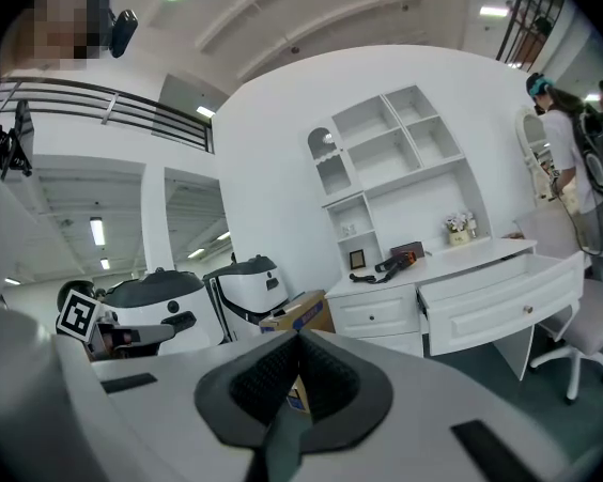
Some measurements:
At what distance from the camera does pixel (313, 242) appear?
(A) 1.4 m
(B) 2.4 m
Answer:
A
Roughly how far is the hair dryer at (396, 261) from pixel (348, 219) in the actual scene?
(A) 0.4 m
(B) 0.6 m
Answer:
B
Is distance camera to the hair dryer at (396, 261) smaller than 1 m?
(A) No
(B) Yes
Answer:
B
